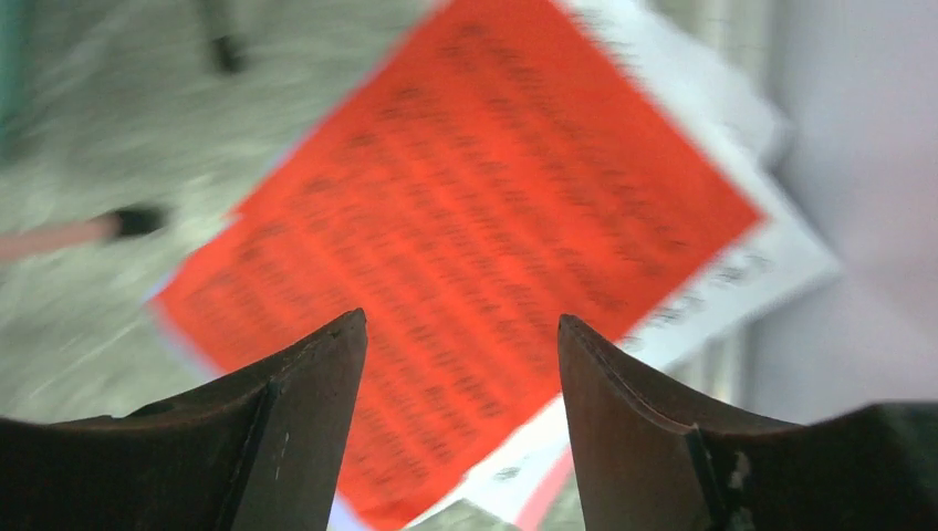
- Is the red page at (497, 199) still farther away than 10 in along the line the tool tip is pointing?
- no
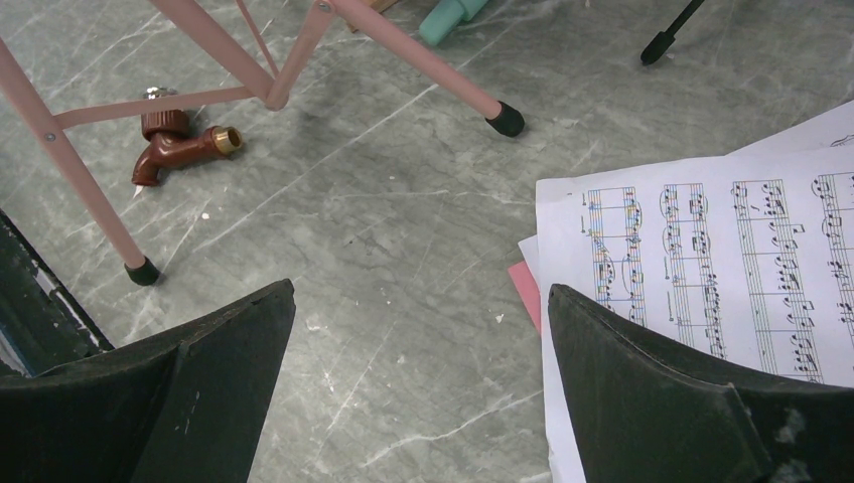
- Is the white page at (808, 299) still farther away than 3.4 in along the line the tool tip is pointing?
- no
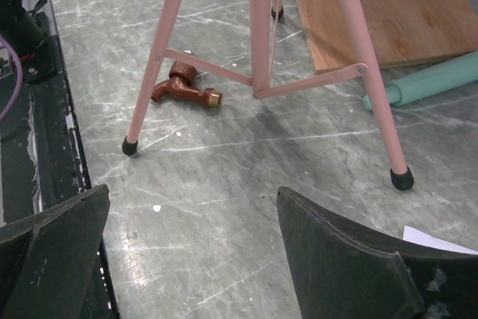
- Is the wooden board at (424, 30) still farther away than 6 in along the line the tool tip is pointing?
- yes
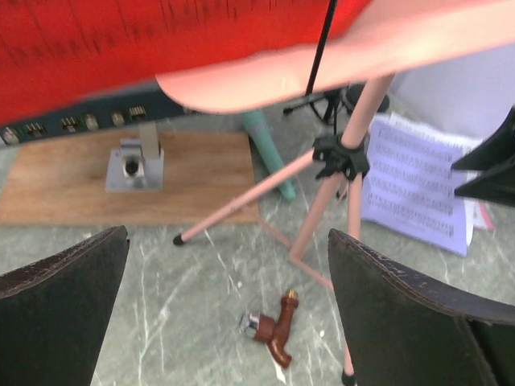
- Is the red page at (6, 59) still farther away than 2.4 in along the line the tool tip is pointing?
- no
